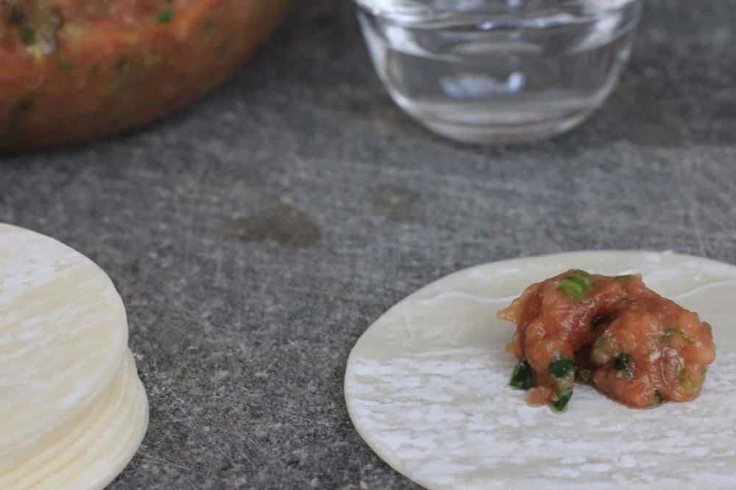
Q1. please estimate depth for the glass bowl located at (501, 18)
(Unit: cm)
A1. 45.3

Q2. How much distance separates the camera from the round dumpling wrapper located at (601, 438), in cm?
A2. 37.9

